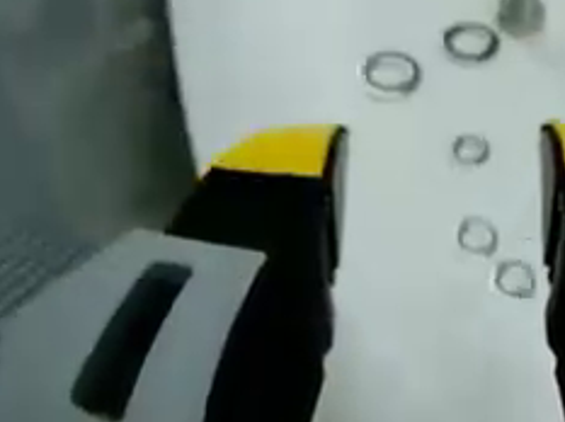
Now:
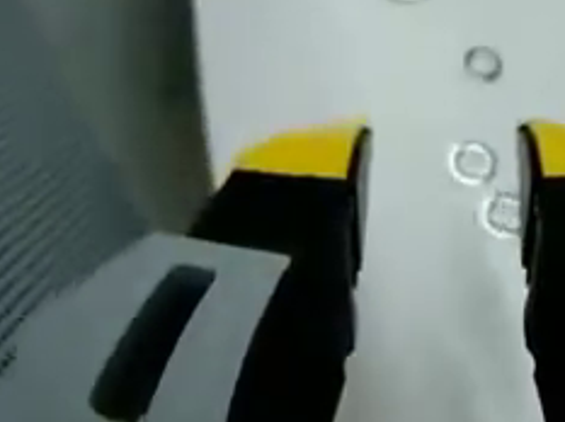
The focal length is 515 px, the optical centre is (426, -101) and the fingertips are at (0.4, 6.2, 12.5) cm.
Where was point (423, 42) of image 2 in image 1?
[410, 135]
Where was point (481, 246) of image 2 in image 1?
[495, 309]
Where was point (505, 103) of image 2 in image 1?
[496, 183]
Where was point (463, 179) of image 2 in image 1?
[469, 252]
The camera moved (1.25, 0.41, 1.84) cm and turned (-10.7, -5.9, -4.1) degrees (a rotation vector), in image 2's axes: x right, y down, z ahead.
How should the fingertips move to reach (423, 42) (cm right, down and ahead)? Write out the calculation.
Match in image 1: (410, 135)
Lens distortion: too large to triangulate
Depth ≈ 23.3 cm
Right of the camera = (x - centre x) · depth / focal length = (423 - 426) · 23.3 / 515 = -0.1 cm
Down from the camera = (y - centre y) · depth / focal length = (42 - (-101)) · 23.3 / 515 = 6.5 cm
Offset = (right, down, depth) - fingertips = (-0.1, 6.5, 23.3) - (0.4, 6.2, 12.5) = (-0.5, 0.3, 10.8) cm
Between the fingers? no
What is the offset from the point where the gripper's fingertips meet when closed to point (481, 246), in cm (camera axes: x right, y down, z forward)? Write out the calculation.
Match in image 1: (495, 309)
Lens distortion: too large to triangulate
Depth ≈ 15.4 cm
Right of the camera ≈ 2.0 cm
Down from the camera ≈ 12.4 cm
Offset = (right, down, depth) - fingertips = (2.0, 12.4, 15.4) - (0.4, 6.2, 12.5) = (1.6, 6.2, 2.9) cm
Between the fingers? no
